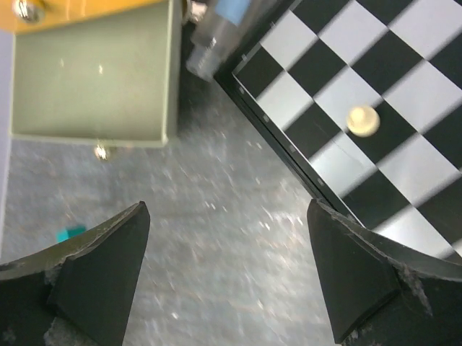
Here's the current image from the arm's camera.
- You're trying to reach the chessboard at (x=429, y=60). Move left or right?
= right
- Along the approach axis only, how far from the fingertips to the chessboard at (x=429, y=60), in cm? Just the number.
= 11.1
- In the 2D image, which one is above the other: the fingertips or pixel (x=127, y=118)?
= pixel (x=127, y=118)
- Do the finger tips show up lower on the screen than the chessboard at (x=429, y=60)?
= yes
